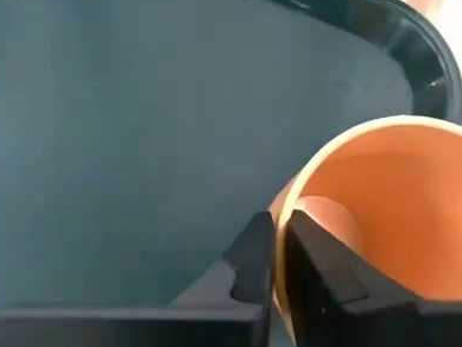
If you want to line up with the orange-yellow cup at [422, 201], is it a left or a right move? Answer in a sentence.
I'm going with right.
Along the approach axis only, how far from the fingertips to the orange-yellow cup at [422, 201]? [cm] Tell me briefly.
Something like 3.3 centimetres.
